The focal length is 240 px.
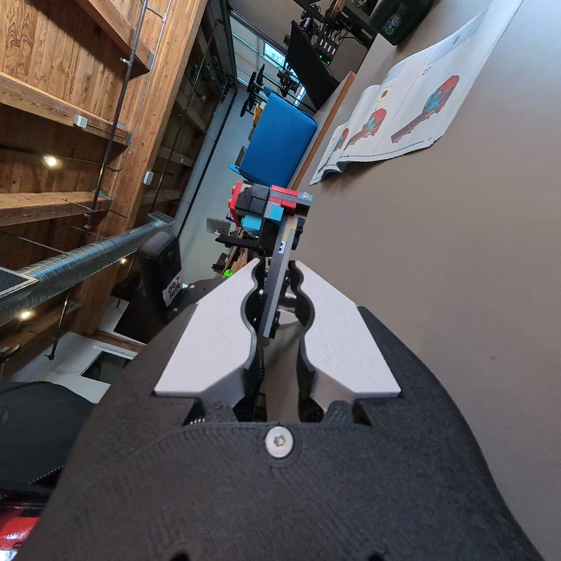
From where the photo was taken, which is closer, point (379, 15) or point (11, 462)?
point (11, 462)

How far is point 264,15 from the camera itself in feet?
10.145

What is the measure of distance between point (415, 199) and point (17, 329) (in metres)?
5.850

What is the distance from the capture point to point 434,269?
0.137 meters

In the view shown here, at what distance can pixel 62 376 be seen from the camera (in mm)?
4074

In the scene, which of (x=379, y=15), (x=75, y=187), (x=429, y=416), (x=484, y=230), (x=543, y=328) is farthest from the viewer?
(x=75, y=187)

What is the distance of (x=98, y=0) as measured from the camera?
2466 millimetres

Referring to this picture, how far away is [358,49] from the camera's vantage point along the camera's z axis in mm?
3190

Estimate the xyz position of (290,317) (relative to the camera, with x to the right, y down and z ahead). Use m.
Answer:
(0.010, 0.039, 0.248)

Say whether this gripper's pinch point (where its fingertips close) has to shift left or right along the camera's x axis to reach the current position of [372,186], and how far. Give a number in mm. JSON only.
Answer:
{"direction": "right", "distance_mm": 100}

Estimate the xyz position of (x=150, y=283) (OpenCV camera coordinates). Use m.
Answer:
(-0.138, 0.004, 0.249)

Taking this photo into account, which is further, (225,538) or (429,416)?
(429,416)

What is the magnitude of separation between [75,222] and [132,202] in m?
0.951

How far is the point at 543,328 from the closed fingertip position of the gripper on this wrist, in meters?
0.122

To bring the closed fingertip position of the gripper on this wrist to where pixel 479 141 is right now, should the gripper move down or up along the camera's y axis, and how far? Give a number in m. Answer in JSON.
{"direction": "up", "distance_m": 0.072}

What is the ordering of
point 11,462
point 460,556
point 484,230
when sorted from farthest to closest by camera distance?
1. point 11,462
2. point 484,230
3. point 460,556

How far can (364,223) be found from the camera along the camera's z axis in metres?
0.235

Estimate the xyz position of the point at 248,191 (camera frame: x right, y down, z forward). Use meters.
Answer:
(-0.017, -0.048, 0.127)

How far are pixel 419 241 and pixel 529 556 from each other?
14.7cm

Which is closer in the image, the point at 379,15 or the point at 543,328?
the point at 543,328

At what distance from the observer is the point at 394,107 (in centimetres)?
27.1

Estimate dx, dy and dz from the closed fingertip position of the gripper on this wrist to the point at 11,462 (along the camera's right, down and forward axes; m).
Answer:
(-0.232, 0.173, 0.052)

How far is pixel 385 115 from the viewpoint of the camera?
277 millimetres

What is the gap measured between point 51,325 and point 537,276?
19.153 feet

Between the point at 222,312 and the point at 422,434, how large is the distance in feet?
0.230

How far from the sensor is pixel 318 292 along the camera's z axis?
102 millimetres

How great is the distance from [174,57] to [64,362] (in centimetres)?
555.1
